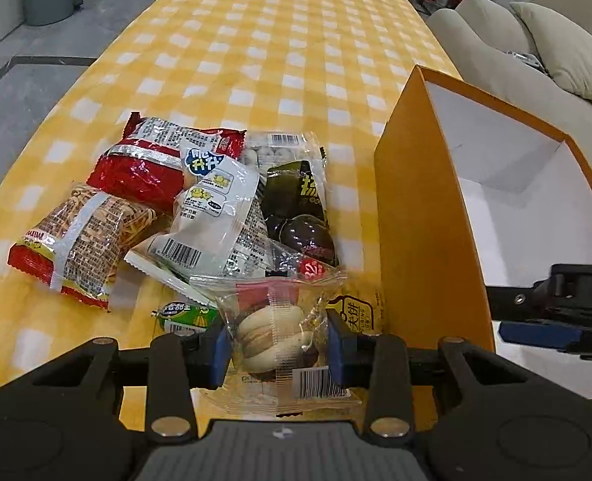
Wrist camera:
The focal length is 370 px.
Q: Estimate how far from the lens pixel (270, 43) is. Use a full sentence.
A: Pixel (270, 43) sits 19.5 inches from the camera.
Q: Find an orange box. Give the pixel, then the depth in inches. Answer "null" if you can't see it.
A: (423, 216), 9.7 inches
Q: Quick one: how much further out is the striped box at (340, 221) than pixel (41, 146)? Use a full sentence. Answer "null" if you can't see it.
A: null
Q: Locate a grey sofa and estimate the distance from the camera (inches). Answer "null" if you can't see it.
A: (505, 46), 35.2 inches
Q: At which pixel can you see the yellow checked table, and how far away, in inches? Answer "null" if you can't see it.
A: (270, 26), 20.9 inches
